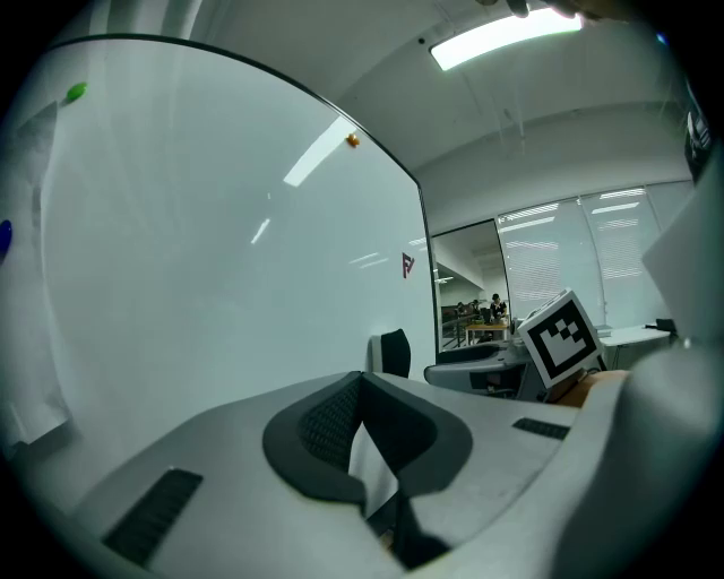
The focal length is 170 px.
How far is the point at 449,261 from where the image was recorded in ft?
10.023

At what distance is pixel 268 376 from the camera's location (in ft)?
0.487

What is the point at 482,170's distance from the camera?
175.5 centimetres

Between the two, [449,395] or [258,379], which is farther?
[258,379]

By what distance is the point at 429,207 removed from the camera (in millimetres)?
2364

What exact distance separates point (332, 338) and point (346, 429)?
0.428 feet

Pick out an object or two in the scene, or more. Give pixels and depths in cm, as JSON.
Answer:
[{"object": "eraser", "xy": [391, 353], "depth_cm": 24.5}]

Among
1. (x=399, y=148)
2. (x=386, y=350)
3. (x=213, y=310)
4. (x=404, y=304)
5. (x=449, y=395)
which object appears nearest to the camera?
(x=449, y=395)

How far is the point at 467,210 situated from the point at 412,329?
239.1 centimetres

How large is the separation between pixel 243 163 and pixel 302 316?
18.9 cm

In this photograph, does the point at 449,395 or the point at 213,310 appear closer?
the point at 449,395

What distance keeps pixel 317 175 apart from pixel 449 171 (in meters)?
2.807

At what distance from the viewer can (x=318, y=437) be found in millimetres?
62

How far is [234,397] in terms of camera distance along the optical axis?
0.121 meters

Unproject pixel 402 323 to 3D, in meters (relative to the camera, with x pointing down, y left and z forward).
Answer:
(0.069, -0.081, 0.327)

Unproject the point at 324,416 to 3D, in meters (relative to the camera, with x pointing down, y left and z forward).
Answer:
(0.060, 0.017, 0.068)

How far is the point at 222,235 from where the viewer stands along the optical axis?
0.429 feet

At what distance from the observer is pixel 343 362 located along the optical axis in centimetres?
21.6
